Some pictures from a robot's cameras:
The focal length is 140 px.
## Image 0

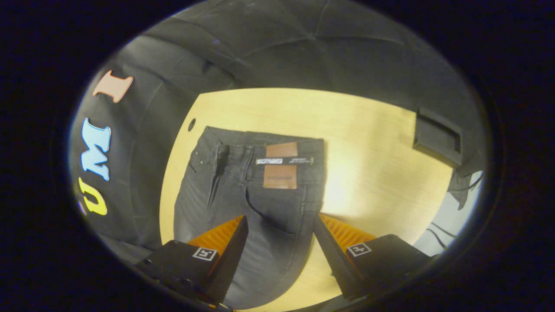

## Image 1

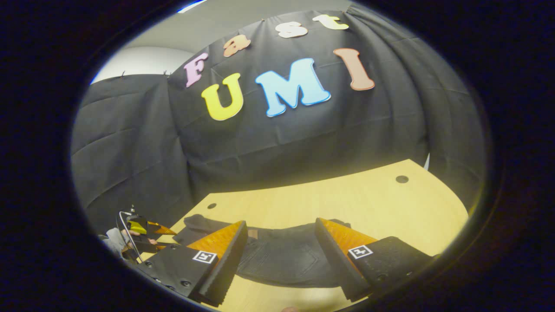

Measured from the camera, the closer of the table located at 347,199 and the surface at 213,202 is the table located at 347,199.
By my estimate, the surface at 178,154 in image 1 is 97.4cm from the camera.
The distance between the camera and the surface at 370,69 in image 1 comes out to 47.6cm.
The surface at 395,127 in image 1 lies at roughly 56.0cm from the camera.
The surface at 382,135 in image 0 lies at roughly 14.1cm from the camera.
